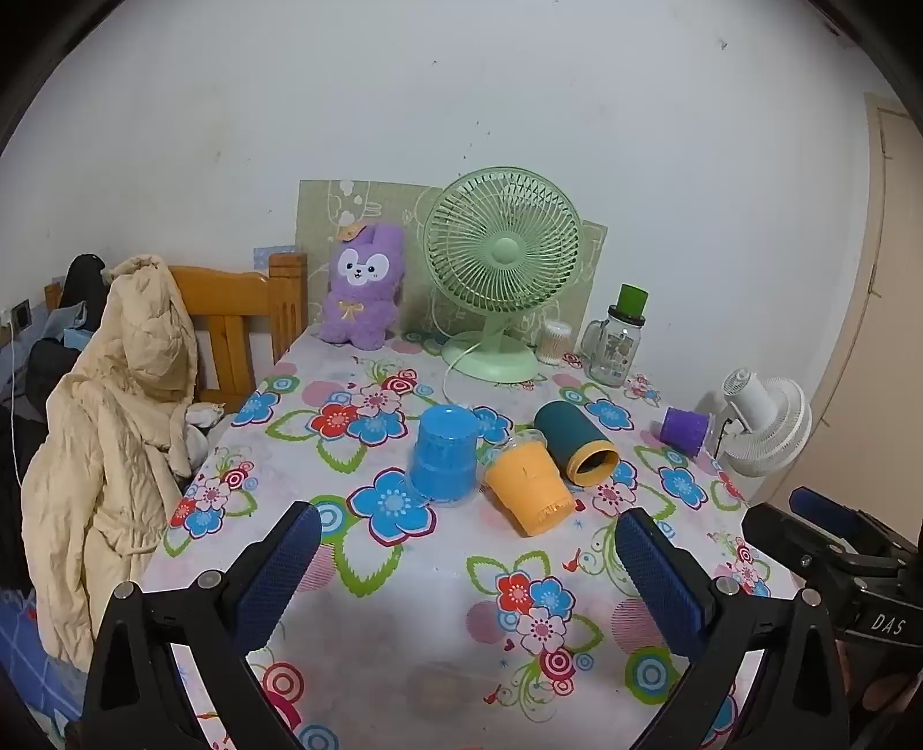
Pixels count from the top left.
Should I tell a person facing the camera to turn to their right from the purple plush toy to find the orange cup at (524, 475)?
no
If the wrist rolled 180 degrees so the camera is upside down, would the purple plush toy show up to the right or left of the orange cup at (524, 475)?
right
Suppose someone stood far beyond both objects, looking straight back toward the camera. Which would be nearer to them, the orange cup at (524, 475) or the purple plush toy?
the purple plush toy
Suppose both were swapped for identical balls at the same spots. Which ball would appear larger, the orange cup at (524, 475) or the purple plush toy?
the orange cup
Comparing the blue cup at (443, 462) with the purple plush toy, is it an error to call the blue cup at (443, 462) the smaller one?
no
